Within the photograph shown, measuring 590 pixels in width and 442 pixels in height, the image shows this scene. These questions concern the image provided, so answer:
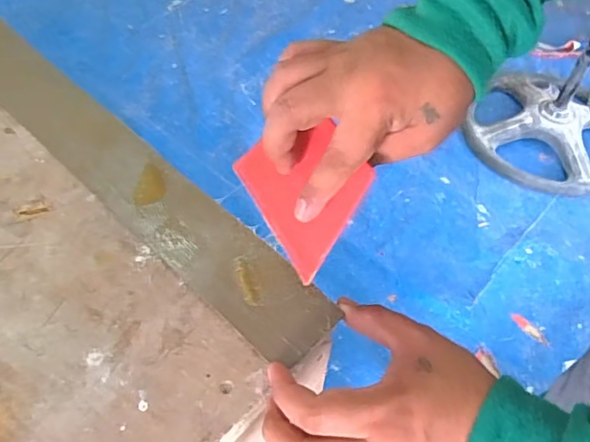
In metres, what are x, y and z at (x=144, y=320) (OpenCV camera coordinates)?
(-0.097, 0.064, 0.345)

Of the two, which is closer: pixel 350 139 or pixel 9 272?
pixel 350 139

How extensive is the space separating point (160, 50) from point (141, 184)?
1.466 metres

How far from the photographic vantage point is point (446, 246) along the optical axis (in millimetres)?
1297

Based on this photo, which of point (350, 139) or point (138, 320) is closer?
point (350, 139)

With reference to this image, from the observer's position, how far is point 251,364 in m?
0.330

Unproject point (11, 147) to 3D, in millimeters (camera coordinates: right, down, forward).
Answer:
(-229, -59, 431)

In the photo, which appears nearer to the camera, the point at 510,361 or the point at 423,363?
the point at 423,363

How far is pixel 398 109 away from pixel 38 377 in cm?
26.5

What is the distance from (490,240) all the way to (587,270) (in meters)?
0.225

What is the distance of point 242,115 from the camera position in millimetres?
1582

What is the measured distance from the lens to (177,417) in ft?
1.021

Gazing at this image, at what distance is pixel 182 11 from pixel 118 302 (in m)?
1.768

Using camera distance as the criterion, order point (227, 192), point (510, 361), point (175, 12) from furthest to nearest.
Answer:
point (175, 12) > point (227, 192) > point (510, 361)

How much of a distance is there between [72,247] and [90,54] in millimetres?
1537

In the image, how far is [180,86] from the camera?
1.644 m

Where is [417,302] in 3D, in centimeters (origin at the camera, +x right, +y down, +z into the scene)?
(27.2, 18.2, 119.3)

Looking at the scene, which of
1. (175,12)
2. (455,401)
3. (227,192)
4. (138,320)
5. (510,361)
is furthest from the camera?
(175,12)

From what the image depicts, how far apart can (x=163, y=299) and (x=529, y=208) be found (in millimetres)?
1250

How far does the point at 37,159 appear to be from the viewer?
42.5cm

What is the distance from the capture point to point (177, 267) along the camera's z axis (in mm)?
370

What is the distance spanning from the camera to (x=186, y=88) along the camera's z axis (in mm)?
1644

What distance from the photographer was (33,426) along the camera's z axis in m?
0.305
